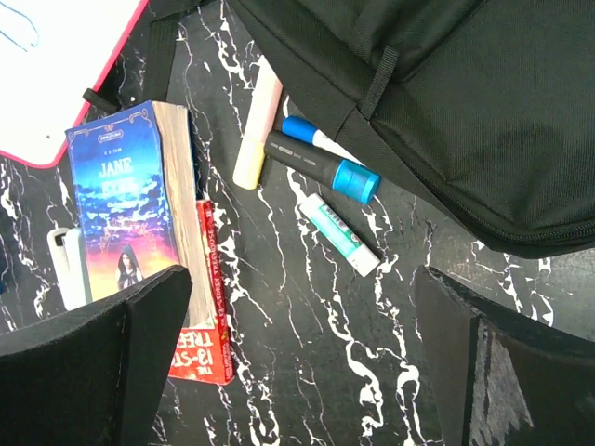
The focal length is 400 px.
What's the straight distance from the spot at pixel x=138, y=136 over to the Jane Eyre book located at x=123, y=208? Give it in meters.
0.076m
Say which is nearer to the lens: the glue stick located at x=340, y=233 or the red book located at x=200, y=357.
It looks like the glue stick is nearer.
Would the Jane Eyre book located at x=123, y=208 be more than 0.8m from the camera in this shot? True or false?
False.
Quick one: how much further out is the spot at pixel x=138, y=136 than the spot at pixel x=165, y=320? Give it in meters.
By about 0.253m.
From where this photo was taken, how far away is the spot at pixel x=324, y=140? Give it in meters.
Around 0.327m.
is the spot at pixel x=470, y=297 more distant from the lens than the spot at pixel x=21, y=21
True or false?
False.
